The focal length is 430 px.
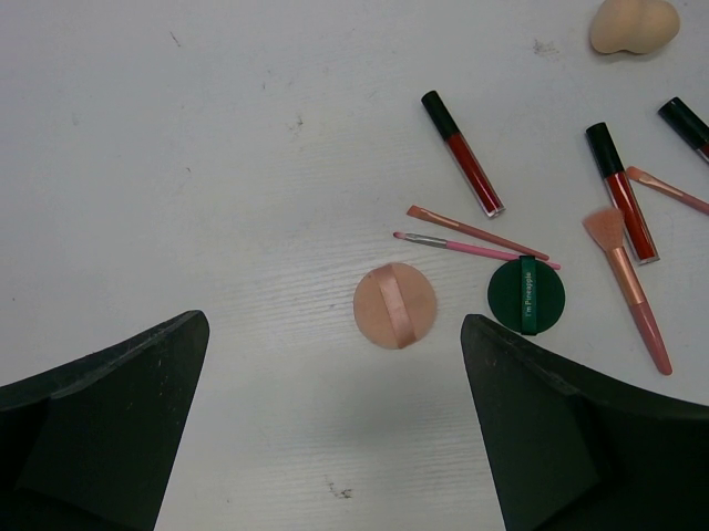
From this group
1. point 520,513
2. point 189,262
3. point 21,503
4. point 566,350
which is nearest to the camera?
point 21,503

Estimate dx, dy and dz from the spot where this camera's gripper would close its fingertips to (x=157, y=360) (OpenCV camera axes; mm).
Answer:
(-45, 6, -37)

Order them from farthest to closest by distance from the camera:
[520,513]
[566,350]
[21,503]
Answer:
1. [566,350]
2. [520,513]
3. [21,503]

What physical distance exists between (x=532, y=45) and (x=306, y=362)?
0.290 meters

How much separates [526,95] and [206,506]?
0.378 meters

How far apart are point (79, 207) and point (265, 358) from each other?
0.644ft

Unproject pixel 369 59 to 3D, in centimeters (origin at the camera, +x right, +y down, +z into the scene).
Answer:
(1.5, -16.7, 33.5)

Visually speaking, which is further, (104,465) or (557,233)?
(557,233)

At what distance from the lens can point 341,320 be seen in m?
0.311

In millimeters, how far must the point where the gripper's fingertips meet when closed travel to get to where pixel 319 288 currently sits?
167

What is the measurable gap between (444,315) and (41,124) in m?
0.363

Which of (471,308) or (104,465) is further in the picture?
(471,308)

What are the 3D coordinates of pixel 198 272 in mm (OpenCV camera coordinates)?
(-114, 0, 326)

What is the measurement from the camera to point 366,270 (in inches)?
12.34

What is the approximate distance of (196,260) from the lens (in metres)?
0.327

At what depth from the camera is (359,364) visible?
0.305 meters

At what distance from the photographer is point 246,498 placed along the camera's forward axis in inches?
11.86

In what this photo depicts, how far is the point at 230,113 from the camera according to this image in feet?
1.119

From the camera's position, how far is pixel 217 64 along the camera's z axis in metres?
0.348

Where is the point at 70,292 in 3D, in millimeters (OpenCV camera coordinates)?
(-219, 16, 335)

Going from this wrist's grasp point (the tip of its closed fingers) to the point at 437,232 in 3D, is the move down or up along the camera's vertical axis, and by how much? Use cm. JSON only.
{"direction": "up", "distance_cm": 4.6}

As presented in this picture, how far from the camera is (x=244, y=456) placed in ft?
1.001

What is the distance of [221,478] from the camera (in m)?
0.305

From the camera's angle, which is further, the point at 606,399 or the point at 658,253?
the point at 658,253

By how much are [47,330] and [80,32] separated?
0.829 feet

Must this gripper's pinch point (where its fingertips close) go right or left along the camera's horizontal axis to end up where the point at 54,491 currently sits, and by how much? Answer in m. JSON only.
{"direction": "left", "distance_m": 0.046}

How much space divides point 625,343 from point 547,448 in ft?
0.821
